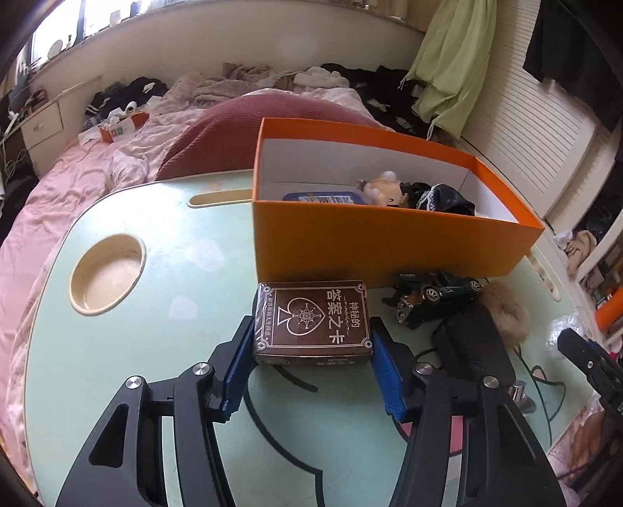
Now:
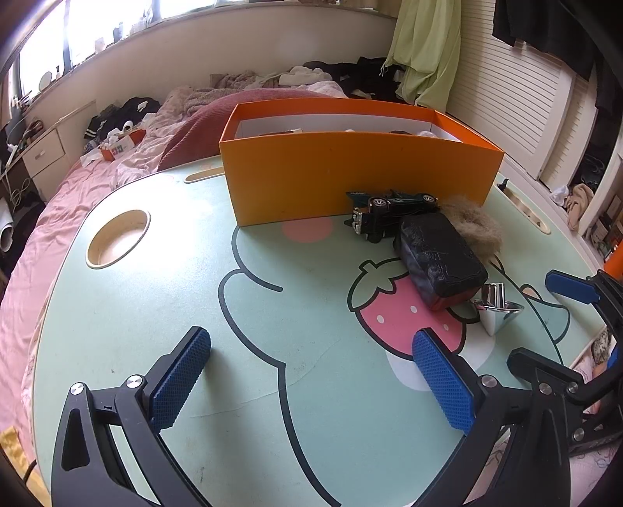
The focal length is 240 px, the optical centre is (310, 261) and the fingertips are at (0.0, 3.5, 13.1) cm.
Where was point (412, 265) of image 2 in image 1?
[450, 362]
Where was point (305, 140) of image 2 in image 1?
[355, 213]
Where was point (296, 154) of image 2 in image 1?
[343, 225]
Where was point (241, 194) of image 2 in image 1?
[269, 257]
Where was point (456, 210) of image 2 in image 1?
[497, 300]
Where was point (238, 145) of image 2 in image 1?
[275, 206]
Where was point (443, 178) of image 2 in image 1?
[487, 255]
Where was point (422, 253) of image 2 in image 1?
[467, 360]
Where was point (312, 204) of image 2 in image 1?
[349, 274]
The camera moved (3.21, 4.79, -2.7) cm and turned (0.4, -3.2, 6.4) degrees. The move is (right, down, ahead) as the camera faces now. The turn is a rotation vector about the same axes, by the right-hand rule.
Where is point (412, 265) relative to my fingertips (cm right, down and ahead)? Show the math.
In image 1: (450, 362)
Lens distortion: too large to triangulate
Depth by eye: about 13.0 cm
Right of the camera: about 5.9 cm
Down from the camera: about 0.2 cm
From the fingertips = (right, down, depth) - fingertips = (5.9, 0.2, 13.0) - (0.0, 3.5, 13.1) = (5.9, -3.3, -0.1) cm
Between the fingers? no
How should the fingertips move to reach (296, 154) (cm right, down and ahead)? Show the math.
In image 1: (343, 225)
Lens distortion: too large to triangulate
Depth by eye: about 13.5 cm
Right of the camera: about -0.8 cm
Down from the camera: about -6.5 cm
From the fingertips = (right, down, depth) - fingertips = (-0.8, -6.5, 13.5) - (0.0, 3.5, 13.1) = (-0.8, -10.0, 0.4) cm
Between the fingers? no
